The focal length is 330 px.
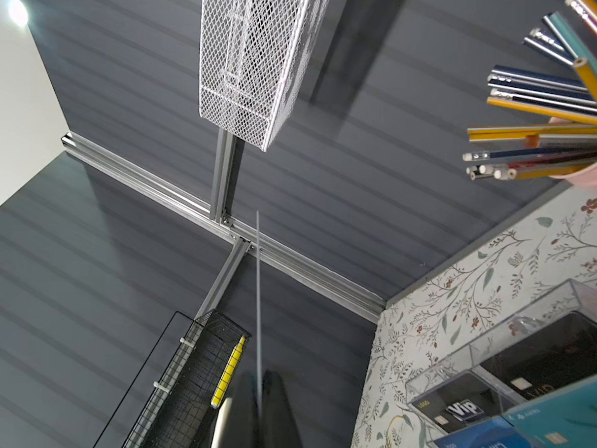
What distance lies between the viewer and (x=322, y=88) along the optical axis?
494mm

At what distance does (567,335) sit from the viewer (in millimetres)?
244

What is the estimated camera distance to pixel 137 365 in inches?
26.24

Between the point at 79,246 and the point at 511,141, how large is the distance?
2.713ft

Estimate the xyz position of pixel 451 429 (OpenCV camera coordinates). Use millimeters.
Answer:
(143, 181, 347)

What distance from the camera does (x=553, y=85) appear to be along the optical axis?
0.297 m

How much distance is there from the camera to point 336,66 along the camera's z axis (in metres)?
0.462

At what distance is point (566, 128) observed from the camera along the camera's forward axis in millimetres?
291

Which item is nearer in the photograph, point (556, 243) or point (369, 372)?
point (556, 243)

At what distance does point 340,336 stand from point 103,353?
1.724 ft

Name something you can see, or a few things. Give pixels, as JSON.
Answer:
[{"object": "clear compartmented box", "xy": [548, 400]}]

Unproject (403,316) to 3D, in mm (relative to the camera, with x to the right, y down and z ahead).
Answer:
(204, 170, 702)

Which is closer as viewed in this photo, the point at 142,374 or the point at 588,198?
the point at 588,198

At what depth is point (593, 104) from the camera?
283 millimetres

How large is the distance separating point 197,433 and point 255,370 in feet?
0.684

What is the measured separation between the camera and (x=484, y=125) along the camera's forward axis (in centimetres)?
46.1

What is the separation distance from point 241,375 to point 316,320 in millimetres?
228

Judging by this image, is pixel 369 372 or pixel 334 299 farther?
pixel 334 299
